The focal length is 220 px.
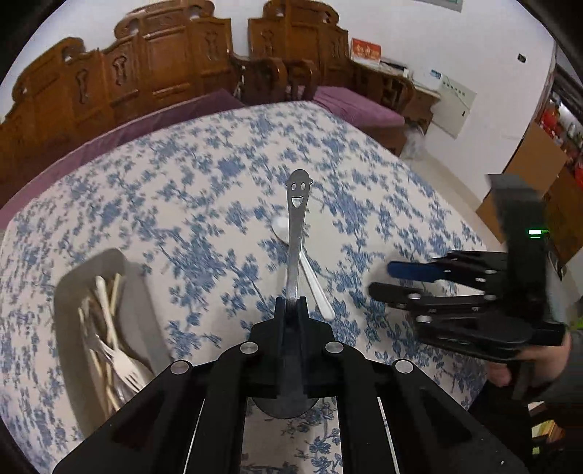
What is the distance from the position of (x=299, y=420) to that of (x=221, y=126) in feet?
1.873

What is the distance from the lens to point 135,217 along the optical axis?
0.935 feet

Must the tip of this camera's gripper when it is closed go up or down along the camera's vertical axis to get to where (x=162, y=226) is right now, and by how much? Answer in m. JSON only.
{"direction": "up", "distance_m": 0.066}

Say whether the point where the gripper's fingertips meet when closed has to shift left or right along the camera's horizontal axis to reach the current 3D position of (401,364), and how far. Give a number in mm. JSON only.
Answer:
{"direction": "right", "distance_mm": 40}

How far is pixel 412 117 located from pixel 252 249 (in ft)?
5.249

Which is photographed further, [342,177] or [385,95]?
[385,95]

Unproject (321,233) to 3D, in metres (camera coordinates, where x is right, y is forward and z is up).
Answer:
(0.041, 0.298, 0.019)

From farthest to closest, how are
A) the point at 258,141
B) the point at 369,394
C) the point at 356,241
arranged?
the point at 258,141 > the point at 356,241 > the point at 369,394

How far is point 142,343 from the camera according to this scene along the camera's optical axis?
0.615 feet

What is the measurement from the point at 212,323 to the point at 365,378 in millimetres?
190

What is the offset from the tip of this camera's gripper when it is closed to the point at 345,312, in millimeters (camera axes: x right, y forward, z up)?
(61, 107, -37)

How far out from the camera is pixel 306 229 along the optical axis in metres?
0.300

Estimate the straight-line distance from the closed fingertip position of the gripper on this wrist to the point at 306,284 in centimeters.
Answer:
12.4

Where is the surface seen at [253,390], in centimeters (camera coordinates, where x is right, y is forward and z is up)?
(-1.3, 6.4, -4.8)

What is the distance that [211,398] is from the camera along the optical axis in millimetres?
52

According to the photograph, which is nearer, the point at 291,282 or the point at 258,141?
the point at 291,282

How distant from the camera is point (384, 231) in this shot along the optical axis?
0.314 meters

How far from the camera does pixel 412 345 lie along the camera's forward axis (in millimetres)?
217

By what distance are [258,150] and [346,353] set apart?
0.410 metres

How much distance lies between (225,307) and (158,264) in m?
0.107

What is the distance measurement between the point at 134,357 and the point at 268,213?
0.253m

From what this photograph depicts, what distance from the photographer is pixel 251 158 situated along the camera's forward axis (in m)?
0.387

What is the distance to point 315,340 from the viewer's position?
0.283 ft

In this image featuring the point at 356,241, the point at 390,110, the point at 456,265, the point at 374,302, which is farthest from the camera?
the point at 390,110

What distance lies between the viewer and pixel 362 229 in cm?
31.2

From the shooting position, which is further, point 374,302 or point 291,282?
point 374,302

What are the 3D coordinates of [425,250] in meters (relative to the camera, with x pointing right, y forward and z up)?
(0.209, 0.303, -0.003)
